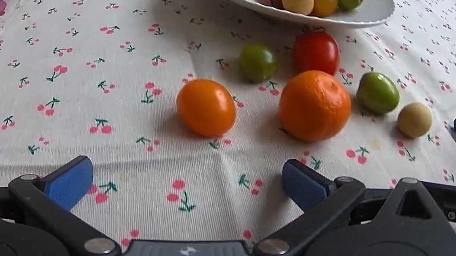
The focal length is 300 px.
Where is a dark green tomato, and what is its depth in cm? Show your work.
Pixel: (257, 62)
Edges: (242, 48), (270, 78)
Size in pixels = sqrt((270 - 242)^2 + (78 - 48)^2) = 41 px
True size ≈ 2.8 cm
Depth = focal length * true size / size in pixels = 300 * 2.8 / 41 = 20.5 cm
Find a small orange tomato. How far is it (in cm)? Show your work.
Pixel: (205, 107)
Edges: (184, 86), (228, 130)
Size in pixels = sqrt((228 - 184)^2 + (130 - 86)^2) = 62 px
True size ≈ 3.5 cm
Depth = focal length * true size / size in pixels = 300 * 3.5 / 62 = 16.9 cm
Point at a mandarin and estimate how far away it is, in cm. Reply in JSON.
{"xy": [313, 110], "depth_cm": 14.5}
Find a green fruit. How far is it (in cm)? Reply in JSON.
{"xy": [377, 93], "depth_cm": 16.9}
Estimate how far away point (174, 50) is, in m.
0.226
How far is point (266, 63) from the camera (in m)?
0.190
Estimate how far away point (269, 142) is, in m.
0.164
